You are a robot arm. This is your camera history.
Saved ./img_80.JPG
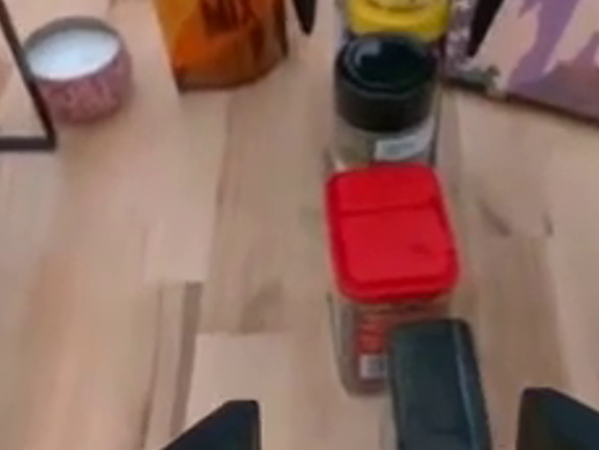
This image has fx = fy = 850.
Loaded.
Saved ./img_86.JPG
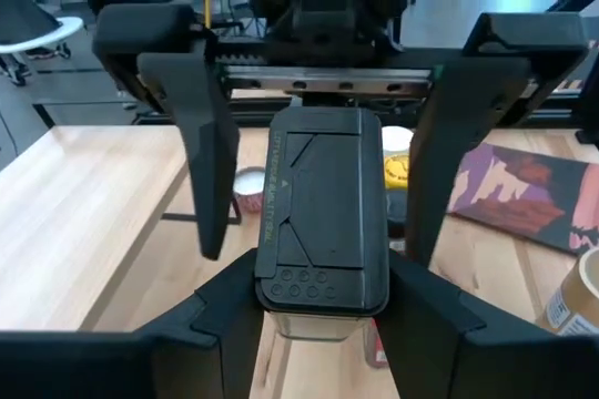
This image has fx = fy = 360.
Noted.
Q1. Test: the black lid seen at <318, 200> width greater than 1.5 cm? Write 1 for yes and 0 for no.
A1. 1

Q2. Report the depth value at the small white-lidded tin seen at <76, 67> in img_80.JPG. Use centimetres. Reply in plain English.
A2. The camera sees the small white-lidded tin seen at <76, 67> in img_80.JPG at a depth of 47.5 cm.

